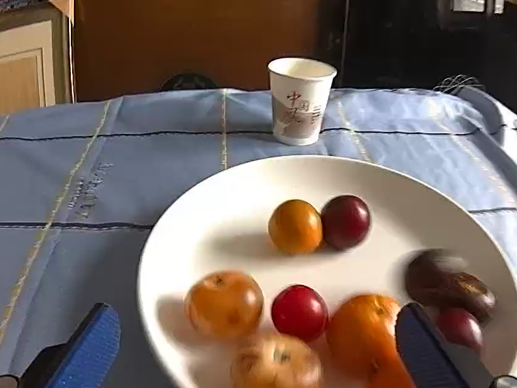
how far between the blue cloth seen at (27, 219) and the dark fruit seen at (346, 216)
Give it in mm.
Roughly 273 mm in a straight line.
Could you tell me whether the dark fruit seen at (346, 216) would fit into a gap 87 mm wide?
yes
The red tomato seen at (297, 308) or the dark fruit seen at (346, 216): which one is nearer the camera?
the red tomato
